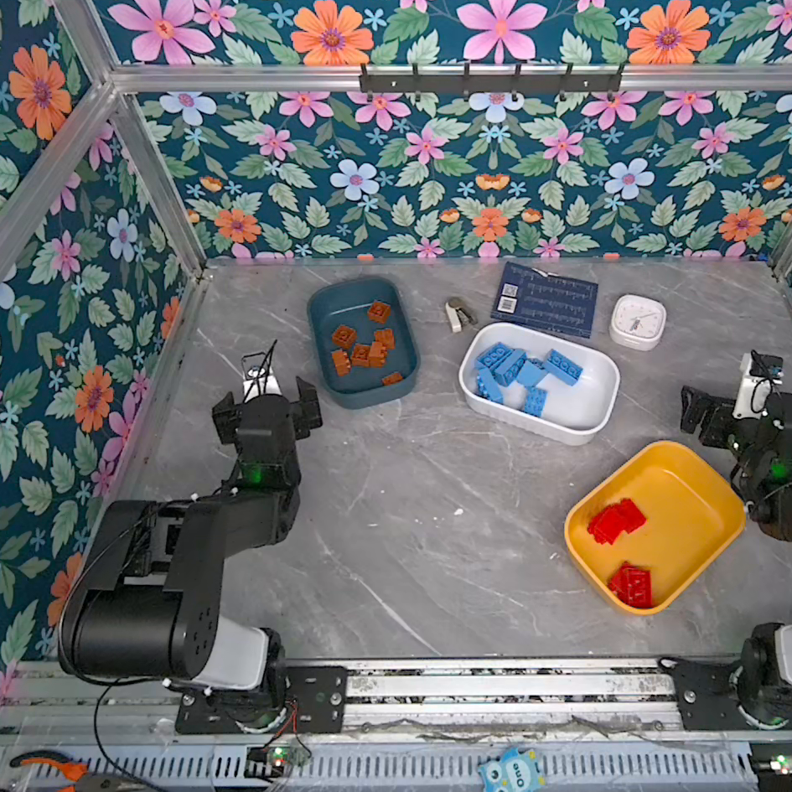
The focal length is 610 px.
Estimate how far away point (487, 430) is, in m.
0.99
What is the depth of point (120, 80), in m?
0.94
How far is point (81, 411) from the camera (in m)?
0.92
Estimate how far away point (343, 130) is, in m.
1.04
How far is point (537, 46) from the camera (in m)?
0.92
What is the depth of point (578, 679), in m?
0.77
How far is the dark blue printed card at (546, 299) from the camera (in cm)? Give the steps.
Edges: (497, 289), (596, 309)
Real size ≈ 18.8 cm
Size in the image = √((596 − 497)² + (309 − 289)²) = 101 px
Distance from the camera = focal length × real size ÷ size in the image = 610 × 18.8 ÷ 101 = 113.5 cm
